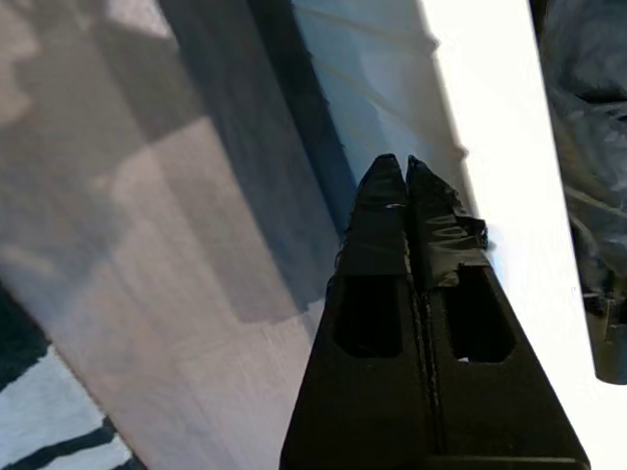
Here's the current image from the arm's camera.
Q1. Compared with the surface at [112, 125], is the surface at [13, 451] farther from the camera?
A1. Yes

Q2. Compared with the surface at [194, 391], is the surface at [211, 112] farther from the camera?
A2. No

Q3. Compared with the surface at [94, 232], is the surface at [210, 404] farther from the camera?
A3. Yes

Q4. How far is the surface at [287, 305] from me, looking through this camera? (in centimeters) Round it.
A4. ~59cm

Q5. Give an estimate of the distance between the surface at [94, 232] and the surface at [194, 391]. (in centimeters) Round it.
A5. ~20cm

